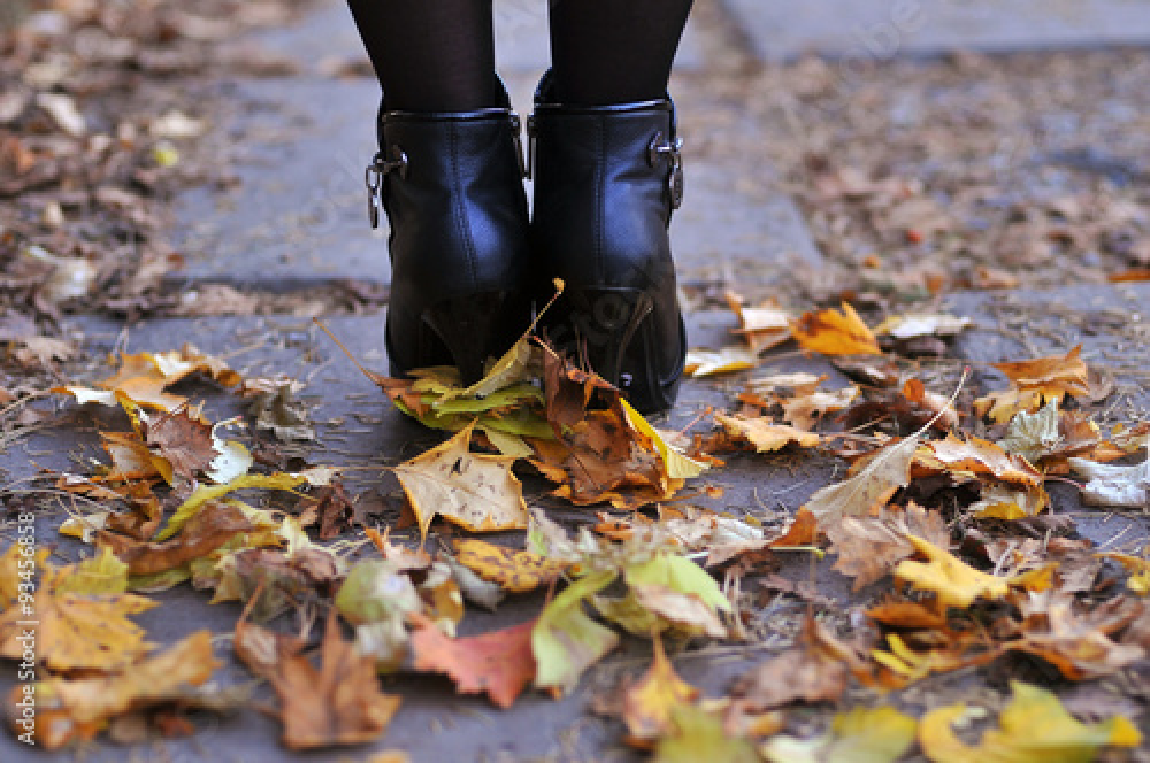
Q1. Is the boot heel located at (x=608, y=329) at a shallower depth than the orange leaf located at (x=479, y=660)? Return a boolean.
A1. False

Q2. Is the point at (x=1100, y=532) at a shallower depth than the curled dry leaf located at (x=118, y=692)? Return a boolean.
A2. False

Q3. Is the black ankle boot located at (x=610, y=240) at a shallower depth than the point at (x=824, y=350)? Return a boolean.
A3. True

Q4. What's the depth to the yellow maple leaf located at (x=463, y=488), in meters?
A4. I'd say 0.900 m.

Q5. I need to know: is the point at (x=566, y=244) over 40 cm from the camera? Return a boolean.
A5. True

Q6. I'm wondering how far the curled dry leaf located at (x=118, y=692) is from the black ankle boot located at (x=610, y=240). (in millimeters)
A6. My estimate is 368 mm.

